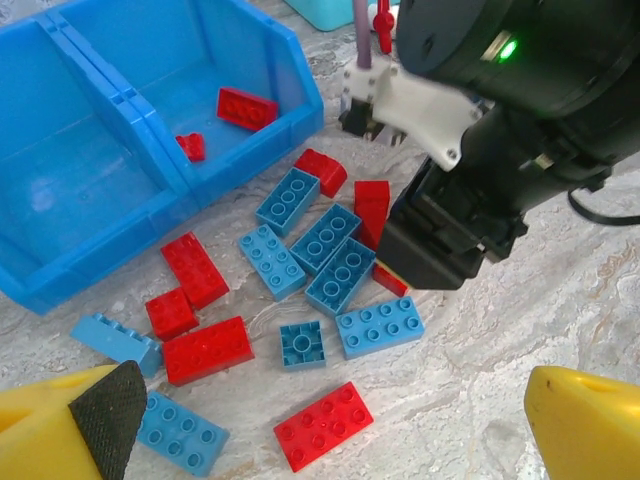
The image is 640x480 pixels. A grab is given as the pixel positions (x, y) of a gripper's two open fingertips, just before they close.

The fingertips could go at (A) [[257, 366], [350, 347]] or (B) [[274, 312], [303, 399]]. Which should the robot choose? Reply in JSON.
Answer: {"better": "B", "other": "blocked"}

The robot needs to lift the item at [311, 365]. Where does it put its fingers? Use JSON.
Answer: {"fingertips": [[274, 356], [330, 341]]}

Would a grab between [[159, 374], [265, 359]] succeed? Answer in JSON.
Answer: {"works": false, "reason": "blocked"}

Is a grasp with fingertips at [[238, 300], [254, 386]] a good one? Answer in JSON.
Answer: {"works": true}

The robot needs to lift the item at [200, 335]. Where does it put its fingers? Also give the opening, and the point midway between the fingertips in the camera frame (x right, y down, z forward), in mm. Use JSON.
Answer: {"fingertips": [[222, 304], [238, 392]], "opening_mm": 73, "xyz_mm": [-76, 84, 313]}

